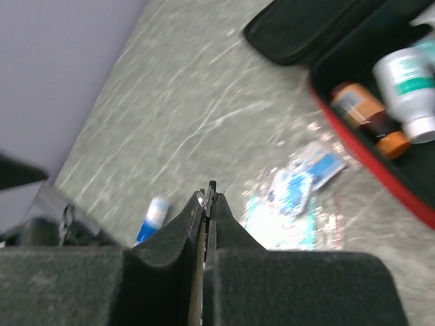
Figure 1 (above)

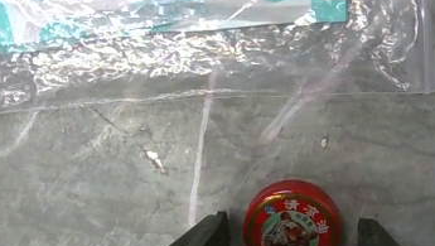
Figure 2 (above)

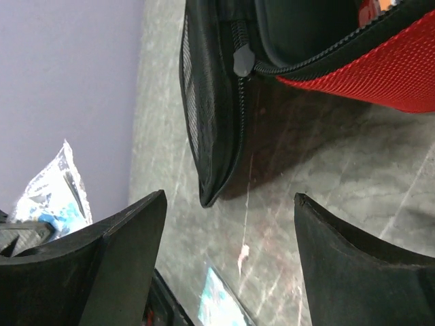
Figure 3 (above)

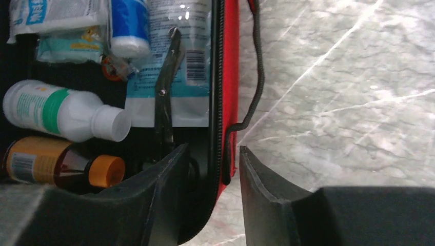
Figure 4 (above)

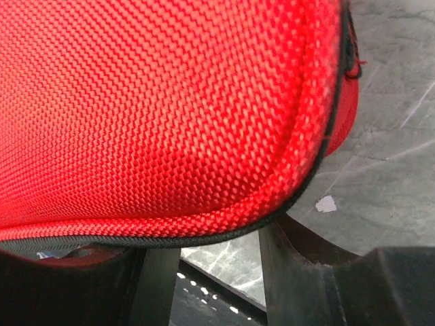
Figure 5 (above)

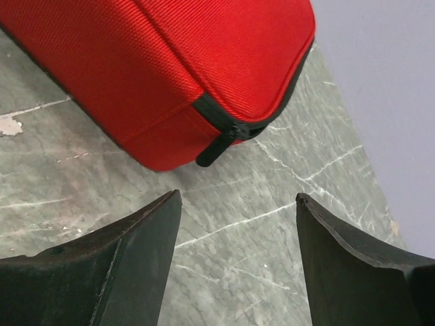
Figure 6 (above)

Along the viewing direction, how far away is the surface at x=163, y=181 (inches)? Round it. About 9 in.
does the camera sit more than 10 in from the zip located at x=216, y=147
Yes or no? No.
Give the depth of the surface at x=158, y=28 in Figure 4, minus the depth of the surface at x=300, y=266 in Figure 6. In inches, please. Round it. -6 in.
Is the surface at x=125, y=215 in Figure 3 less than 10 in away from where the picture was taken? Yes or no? Yes.
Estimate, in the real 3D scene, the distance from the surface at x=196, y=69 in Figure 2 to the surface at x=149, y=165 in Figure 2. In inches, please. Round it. About 1 in.
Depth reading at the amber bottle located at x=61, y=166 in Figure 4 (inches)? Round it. About 7 in.
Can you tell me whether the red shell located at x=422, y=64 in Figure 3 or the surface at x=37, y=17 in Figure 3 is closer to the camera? The red shell located at x=422, y=64 in Figure 3.
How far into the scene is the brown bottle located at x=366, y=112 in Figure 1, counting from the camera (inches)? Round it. About 12 in.
